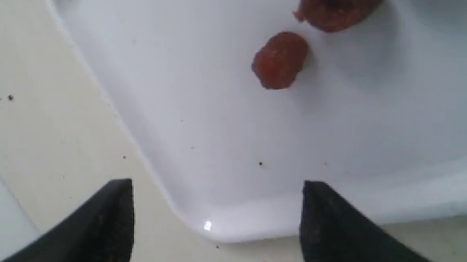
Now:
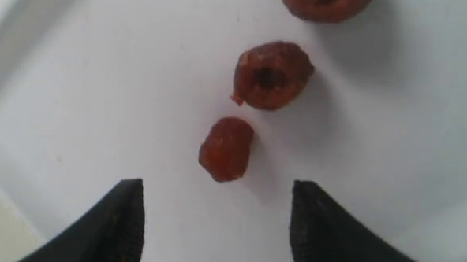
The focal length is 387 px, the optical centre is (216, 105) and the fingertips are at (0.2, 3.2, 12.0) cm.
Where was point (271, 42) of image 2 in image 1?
out of view
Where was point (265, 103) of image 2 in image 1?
[325, 24]
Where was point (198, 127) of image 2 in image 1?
[258, 36]
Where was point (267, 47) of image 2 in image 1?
out of view
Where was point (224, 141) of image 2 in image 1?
[278, 53]
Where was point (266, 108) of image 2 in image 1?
[325, 29]
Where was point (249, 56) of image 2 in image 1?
out of view
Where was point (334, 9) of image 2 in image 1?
out of view
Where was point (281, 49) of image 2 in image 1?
out of view
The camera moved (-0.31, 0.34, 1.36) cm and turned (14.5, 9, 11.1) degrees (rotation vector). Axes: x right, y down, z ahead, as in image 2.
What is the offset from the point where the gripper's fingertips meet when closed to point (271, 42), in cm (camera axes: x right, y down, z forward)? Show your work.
In image 1: out of view, so can't triangulate
Estimated depth ≈ 14.6 cm
Right of the camera = (x - centre x) · depth / focal length = (271 - 216) · 14.6 / 387 = 2.1 cm
Down from the camera = (y - centre y) · depth / focal length = (42 - 105) · 14.6 / 387 = -2.4 cm
Offset = (right, down, depth) - fingertips = (2.1, -2.4, 14.6) - (0.2, 3.2, 12.0) = (1.9, -5.6, 2.6) cm
Is that point where the fingertips would close? no
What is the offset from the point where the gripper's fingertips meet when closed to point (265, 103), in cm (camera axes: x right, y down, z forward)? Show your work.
In image 1: (325, 24)
Lens distortion: small
With the camera's turn undone = (325, 24) rotated by (-14.5, -9, -11.1) degrees = (253, 111)
Disparity in x = 253 - 265 = -12 px
Pixels from centre = 253 - 216 = 37 px
Depth = (focal length · move right - pixels from centre · move ahead) / disparity = (387 · (-0.31) - 37 · 1.36) / (-12) = (-119.97 - 50.32) / (-12) = -170.29 / (-12) = 14.2 cm
Right of the camera = (x - centre x) · depth / focal length = (265 - 216) · 14.2 / 387 = 1.8 cm
Down from the camera = (y - centre y) · depth / focal length = (103 - 105) · 14.2 / 387 = -0.1 cm
Offset = (right, down, depth) - fingertips = (1.8, -0.1, 14.2) - (0.2, 3.2, 12.0) = (1.6, -3.3, 2.2) cm
Is that point where the fingertips would close? no
